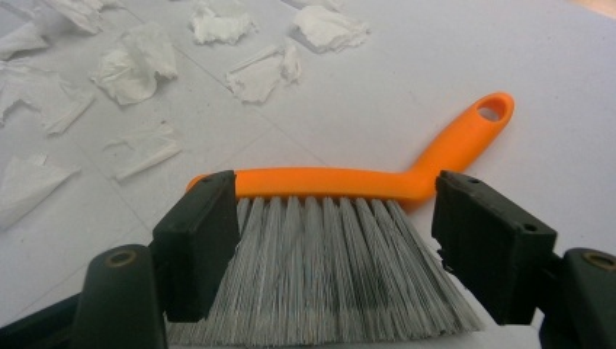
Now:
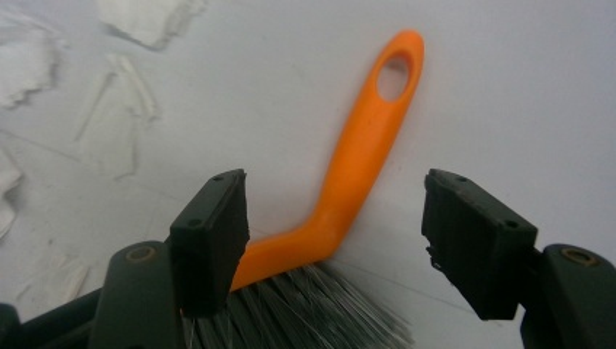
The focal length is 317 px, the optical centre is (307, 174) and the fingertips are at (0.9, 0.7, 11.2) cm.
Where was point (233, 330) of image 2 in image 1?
[298, 227]
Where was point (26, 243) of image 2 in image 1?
[144, 115]
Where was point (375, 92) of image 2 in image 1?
[475, 113]
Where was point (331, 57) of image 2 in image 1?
[441, 94]
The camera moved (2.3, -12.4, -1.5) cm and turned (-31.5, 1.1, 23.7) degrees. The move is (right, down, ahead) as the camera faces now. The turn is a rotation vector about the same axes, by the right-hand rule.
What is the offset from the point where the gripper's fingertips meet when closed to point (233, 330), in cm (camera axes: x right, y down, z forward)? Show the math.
Same point in image 1: (298, 227)
Lens distortion: small
Corrected for the turn = (298, 227) rotated by (31.5, -1.1, -23.7) degrees = (277, 52)
Shift in y = 52 - 330 = -278 px
Pixels from centre = 52 - 174 = -122 px
Depth = (focal length × move down - pixels from centre × move ahead) / shift = (317 × (-12.4) - (-122) × (-1.5)) / (-278) = (-3930.8 - 183) / (-278) = -4113.8 / (-278) = 14.8 cm
Right of the camera = (x - centre x) × depth / focal length = (233 - 307) × 14.8 / 317 = -3.5 cm
Down from the camera = (y - centre y) × depth / focal length = (330 - 174) × 14.8 / 317 = 7.3 cm
From the fingertips = (right, down, depth) - fingertips = (-3.5, 7.3, 14.8) - (0.9, 0.7, 11.2) = (-4.4, 6.6, 3.6) cm
Between the fingers? no
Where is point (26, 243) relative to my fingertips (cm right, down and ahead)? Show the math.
Same point in image 1: (144, 115)
Lens distortion: small
Corrected for the turn = (144, 115) rotated by (31.5, -1.1, -23.7) degrees = (44, -2)
Shift in y = -2 - 243 = -245 px
Pixels from centre = -2 - 174 = -176 px
Depth = (focal length × move down - pixels from centre × move ahead) / shift = (317 × (-12.4) - (-176) × (-1.5)) / (-245) = (-3930.8 - 264) / (-245) = -4194.8 / (-245) = 17.1 cm
Right of the camera ≈ -15.3 cm
Down from the camera ≈ 3.8 cm
From the fingertips = (right, down, depth) - fingertips = (-15.3, 3.8, 17.1) - (0.9, 0.7, 11.2) = (-16.2, 3.1, 5.9) cm
Between the fingers? no
